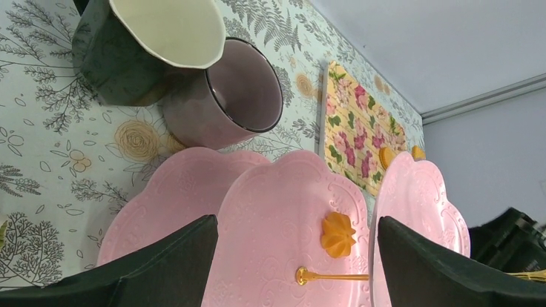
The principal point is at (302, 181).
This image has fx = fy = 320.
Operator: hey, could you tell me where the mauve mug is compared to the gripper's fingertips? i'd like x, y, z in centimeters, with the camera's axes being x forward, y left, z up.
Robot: (10.8, 7.3, 8.6)
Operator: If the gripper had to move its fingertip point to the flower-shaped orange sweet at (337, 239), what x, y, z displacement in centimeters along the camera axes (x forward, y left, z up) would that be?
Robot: (13.6, -3.3, -3.3)
